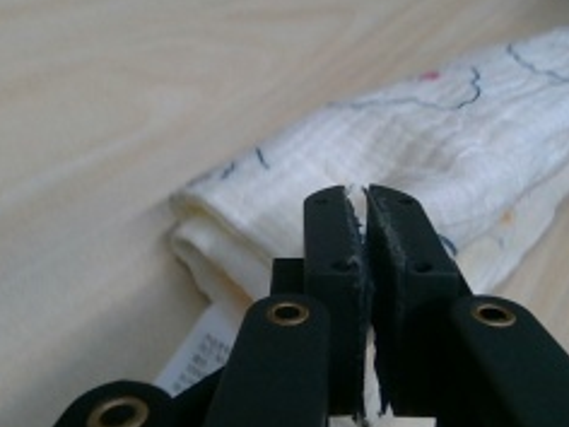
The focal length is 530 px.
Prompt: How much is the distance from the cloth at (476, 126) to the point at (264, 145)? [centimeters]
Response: 7 cm

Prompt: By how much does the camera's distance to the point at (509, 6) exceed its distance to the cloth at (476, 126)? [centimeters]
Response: 14 cm

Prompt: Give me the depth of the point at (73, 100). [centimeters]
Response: 16 cm

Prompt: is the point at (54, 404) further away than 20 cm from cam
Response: no

